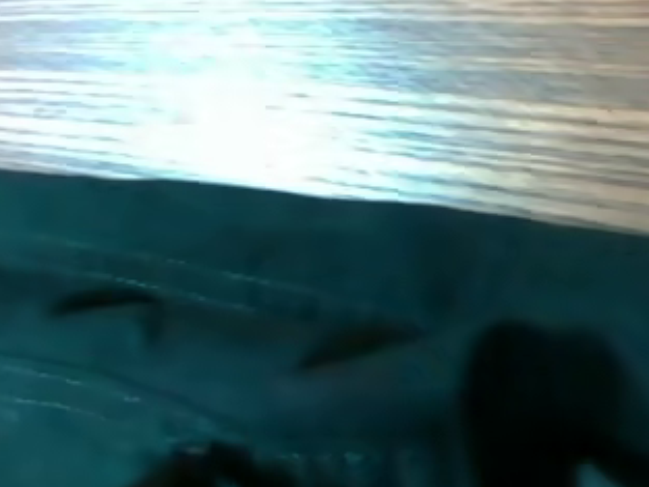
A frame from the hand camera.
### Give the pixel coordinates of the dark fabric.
(46, 336)

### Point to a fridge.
Not in view.

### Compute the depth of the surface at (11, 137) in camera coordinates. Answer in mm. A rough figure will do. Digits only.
191

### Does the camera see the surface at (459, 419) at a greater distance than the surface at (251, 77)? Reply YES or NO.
NO.

